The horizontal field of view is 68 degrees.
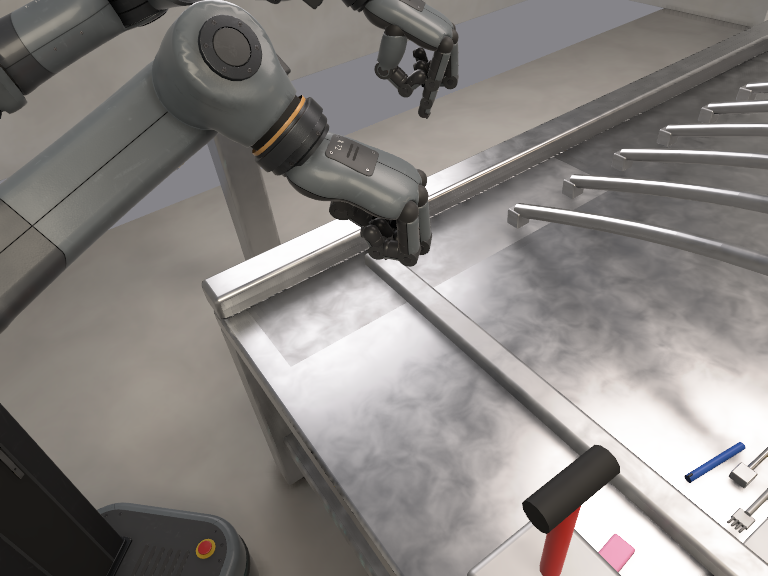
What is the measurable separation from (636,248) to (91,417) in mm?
1861

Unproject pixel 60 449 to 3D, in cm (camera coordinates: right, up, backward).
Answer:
(-110.2, -55.0, -193.1)

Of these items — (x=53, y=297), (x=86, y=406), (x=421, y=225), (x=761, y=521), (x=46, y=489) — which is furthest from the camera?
(x=53, y=297)

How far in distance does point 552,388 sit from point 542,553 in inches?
16.46

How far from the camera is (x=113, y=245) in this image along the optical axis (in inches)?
110.24

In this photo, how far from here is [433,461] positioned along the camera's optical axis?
0.997 metres

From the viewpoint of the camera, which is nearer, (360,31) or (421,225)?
(421,225)

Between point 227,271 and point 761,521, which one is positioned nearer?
point 761,521

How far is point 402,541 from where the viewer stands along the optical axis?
898mm

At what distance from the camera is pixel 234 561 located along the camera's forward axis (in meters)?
1.355

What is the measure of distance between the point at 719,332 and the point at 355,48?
3792mm

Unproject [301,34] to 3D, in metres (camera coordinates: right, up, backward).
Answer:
(-0.583, 1.790, -4.003)

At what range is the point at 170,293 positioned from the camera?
2.489 meters

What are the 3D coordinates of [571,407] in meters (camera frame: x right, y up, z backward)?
(0.337, -0.215, -1.018)

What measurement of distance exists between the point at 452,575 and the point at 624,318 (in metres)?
0.653

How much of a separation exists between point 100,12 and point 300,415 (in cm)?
73.5

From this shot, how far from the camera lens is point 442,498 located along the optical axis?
0.945 metres

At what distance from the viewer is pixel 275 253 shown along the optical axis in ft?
4.484

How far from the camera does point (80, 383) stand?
2.145 m

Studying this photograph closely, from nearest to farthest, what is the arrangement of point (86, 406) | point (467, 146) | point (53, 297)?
point (86, 406) → point (53, 297) → point (467, 146)

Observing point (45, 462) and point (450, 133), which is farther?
point (450, 133)

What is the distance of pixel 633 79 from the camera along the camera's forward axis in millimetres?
3662

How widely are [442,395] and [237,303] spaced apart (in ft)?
1.701
